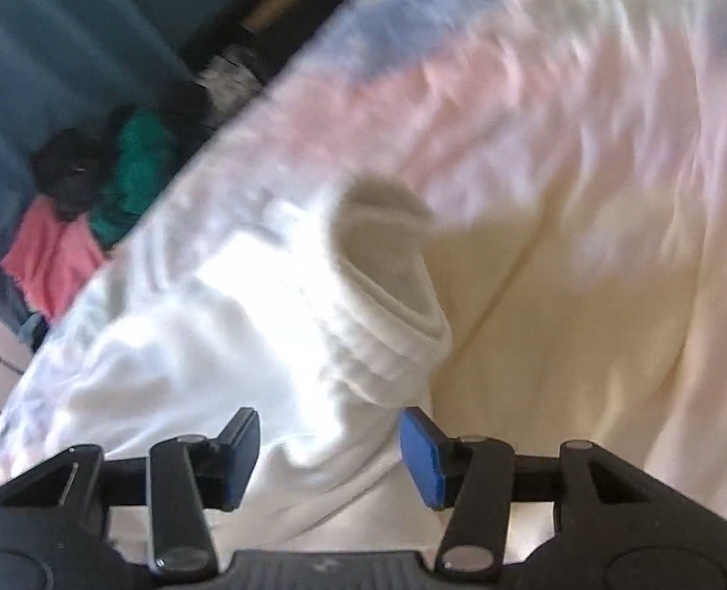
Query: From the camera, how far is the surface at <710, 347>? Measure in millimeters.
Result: About 177 mm.
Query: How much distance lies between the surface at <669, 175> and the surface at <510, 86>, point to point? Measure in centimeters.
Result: About 16.8 cm.
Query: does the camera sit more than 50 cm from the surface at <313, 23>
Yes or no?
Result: Yes.
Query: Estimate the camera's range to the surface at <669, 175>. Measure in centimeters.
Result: About 23.7 cm.
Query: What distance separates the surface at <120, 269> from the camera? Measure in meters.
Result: About 0.509 m.
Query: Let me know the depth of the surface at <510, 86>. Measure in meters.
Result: About 0.359 m.
